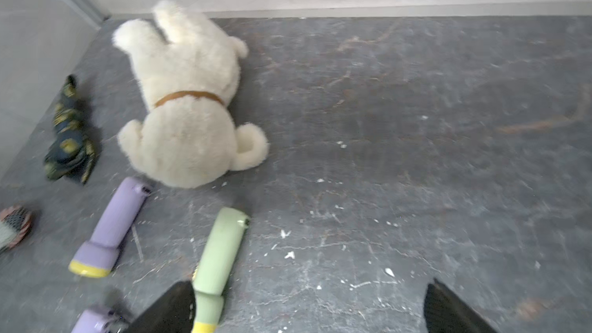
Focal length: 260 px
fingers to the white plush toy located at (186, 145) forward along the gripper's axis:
20.3 cm
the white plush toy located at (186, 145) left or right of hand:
Left
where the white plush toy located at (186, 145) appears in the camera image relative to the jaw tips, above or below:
Above
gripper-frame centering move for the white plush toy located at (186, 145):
Left 14.5 cm; down 4.8 cm
